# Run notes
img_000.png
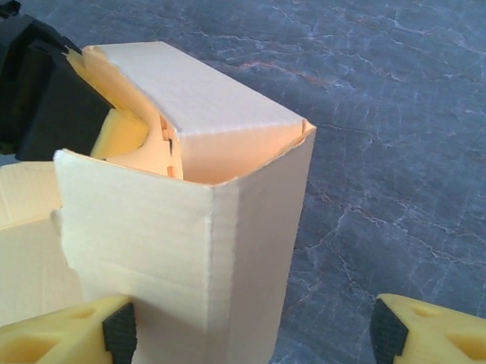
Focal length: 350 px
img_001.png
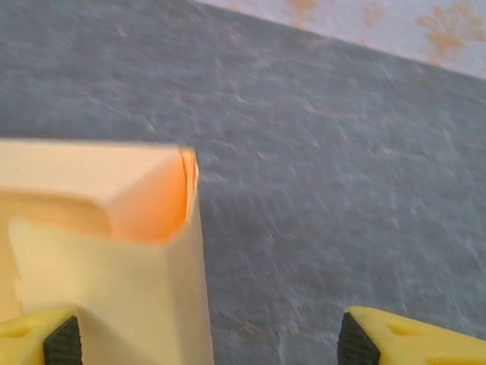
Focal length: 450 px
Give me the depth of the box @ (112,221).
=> 9.2cm.
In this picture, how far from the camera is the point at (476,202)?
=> 32.0cm.
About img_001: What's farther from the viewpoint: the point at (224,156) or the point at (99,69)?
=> The point at (99,69).
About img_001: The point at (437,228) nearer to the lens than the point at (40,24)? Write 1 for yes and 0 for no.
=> 1
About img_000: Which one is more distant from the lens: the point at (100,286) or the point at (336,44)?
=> The point at (336,44).
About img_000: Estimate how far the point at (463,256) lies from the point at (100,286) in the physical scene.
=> 21.4cm.
